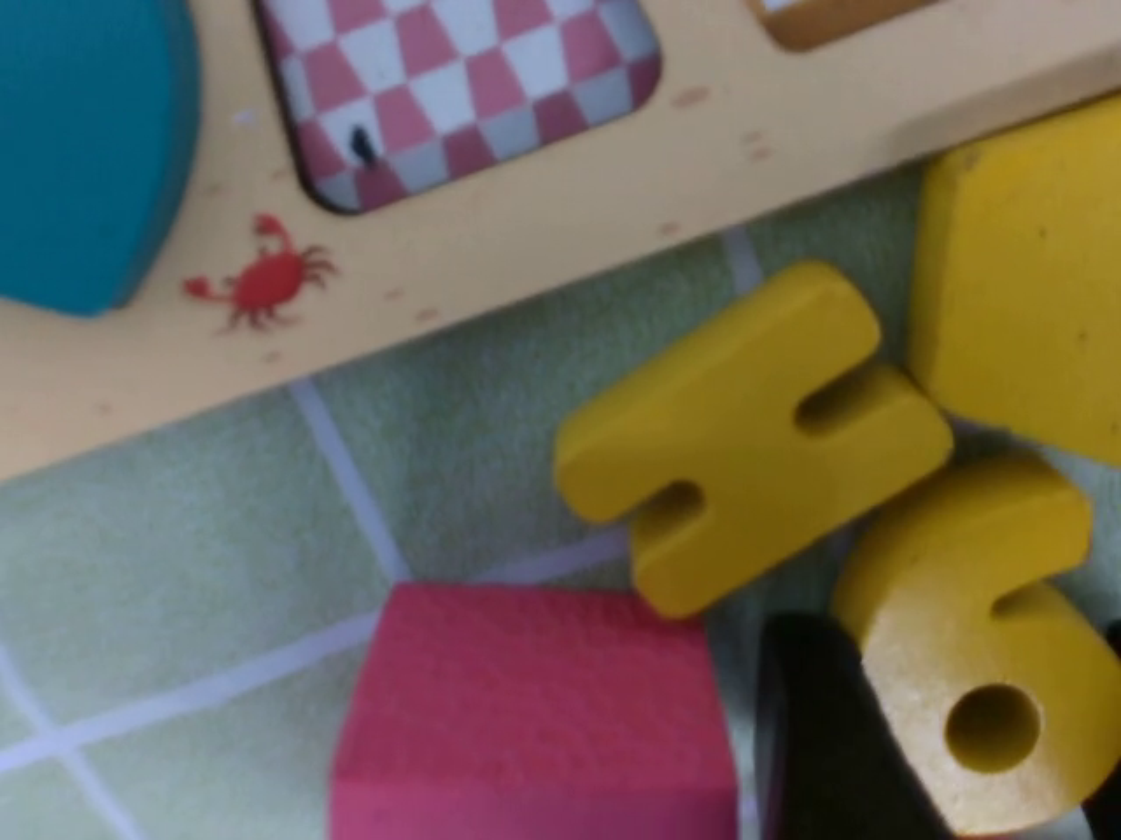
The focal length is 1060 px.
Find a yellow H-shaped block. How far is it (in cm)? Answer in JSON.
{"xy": [755, 441], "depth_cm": 10.2}
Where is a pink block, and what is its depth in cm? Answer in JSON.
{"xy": [535, 714], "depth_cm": 9.7}
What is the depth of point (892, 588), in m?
0.105
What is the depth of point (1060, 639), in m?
0.106
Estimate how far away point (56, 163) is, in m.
0.098
